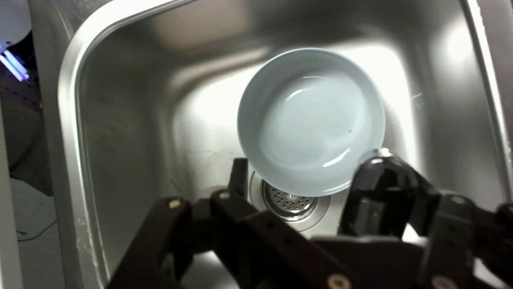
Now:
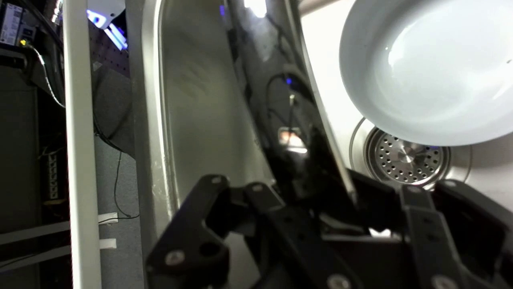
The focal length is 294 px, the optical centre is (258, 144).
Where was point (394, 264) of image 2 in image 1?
on the gripper
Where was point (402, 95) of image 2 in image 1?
[285, 148]
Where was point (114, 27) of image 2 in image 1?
[10, 54]
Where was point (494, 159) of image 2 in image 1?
[342, 196]
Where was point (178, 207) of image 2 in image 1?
[103, 257]
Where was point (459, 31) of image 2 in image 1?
[321, 105]
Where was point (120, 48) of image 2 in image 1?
[19, 77]
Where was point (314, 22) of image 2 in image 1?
[219, 83]
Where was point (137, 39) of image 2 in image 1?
[53, 103]
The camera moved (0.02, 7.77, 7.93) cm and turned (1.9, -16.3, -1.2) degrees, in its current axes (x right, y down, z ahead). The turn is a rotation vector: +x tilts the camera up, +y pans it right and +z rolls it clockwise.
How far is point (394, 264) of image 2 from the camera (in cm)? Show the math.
Match in image 1: it moves with the camera, so can't triangulate
Depth ~ 8.4 cm
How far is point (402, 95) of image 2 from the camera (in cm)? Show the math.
Match in image 1: (285, 148)
Lens distortion: small
Without the rotation = (285, 148) rotated by (-1.9, 16.3, 1.2) degrees = (374, 160)
Disparity in y = 160 - 95 = 65 px
Pixels from centre = 160 - 144 = 16 px
Depth = (focal length * move down - pixels from centre * move ahead) / disparity = (294 * 7.77 - 16 * 7.93) / 65 = (2284.38 - 126.88) / 65 = 2157.5 / 65 = 33.2 cm
